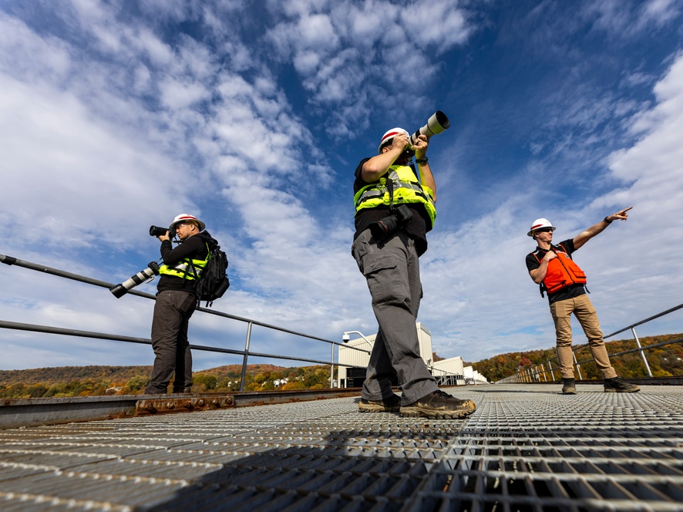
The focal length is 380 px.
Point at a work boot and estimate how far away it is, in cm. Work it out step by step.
Position in the image: (439, 407)
Edges: (402, 408), (476, 406)
Apparent span = sqrt((476 - 402)**2 + (408 - 406)**2) = 74 px
Real span ~ 31.0 cm
Distance = focal length * real span / apparent span = 380 * 31.0 / 74 = 159.2 cm
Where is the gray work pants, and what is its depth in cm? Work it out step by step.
Position in the image: (393, 318)
Edges: (385, 239), (402, 404)
Apparent span = sqrt((402 - 385)**2 + (404 - 239)**2) = 166 px
Real span ~ 80.4 cm
Distance = focal length * real span / apparent span = 380 * 80.4 / 166 = 184.0 cm
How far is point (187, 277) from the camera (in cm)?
297.1
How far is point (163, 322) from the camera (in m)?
2.73
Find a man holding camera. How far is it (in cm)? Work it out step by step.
Position in the image: (398, 276)
Edges: (388, 130), (407, 415)
Apparent span = sqrt((407 - 388)**2 + (415 - 130)**2) = 286 px
Real span ~ 149.0 cm
Distance = focal length * real span / apparent span = 380 * 149.0 / 286 = 198.0 cm
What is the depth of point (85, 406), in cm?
198.4
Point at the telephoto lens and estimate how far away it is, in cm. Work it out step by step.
Position in the image: (136, 280)
Edges: (112, 294), (158, 266)
Apparent span = sqrt((158 - 112)**2 + (294 - 266)**2) = 54 px
Real span ~ 38.8 cm
Distance = focal length * real span / apparent span = 380 * 38.8 / 54 = 273.0 cm
